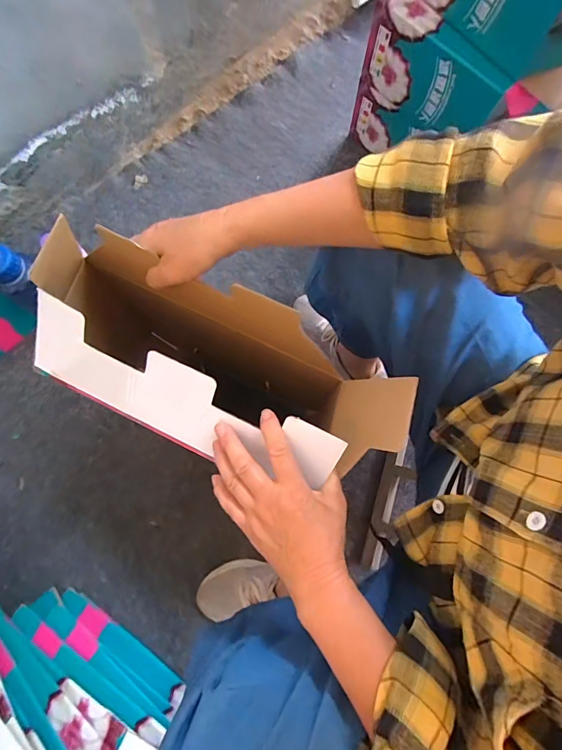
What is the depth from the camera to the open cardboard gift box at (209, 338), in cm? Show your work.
Opposite edges: (31, 279), (406, 444)
Actual span across the view ≈ 40.3 cm
Span in the image = √((406 − 31)² + (444 − 279)²) = 410 px
Focal length ≈ 400 px
Depth = focal length × actual span / span in the image = 400 × 40.3 / 410 = 39.3 cm
